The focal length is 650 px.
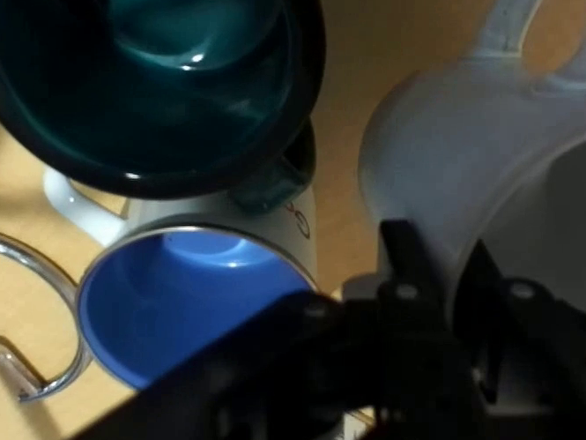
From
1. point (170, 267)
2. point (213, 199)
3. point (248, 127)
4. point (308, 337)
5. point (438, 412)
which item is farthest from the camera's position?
point (170, 267)

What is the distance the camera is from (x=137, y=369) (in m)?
0.27

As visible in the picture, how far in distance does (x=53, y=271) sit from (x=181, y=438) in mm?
267

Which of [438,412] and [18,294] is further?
[18,294]

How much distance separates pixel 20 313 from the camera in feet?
1.18

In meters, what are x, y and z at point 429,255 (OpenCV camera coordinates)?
(0.031, 0.008, 0.149)

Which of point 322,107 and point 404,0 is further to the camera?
point 322,107

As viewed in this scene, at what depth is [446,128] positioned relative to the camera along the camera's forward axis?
0.17 metres

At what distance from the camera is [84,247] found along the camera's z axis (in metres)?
0.33

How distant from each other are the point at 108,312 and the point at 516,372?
18.5cm

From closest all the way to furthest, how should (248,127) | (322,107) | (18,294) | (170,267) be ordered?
(248,127), (322,107), (170,267), (18,294)

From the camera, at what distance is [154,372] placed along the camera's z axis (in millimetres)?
272

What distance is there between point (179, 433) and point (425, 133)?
11.0 cm

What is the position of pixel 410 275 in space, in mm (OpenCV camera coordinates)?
(24, 12, 135)

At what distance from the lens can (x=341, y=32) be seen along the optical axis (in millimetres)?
274

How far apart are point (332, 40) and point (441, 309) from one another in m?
0.18

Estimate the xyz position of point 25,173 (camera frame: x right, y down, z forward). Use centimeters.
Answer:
(-12.6, -2.2, 30.9)

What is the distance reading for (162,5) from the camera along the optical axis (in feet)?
0.79

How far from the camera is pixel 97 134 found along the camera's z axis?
7.85 inches

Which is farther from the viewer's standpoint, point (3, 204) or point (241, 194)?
point (3, 204)

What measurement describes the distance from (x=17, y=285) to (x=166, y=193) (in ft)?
0.62

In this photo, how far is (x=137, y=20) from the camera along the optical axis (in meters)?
0.24
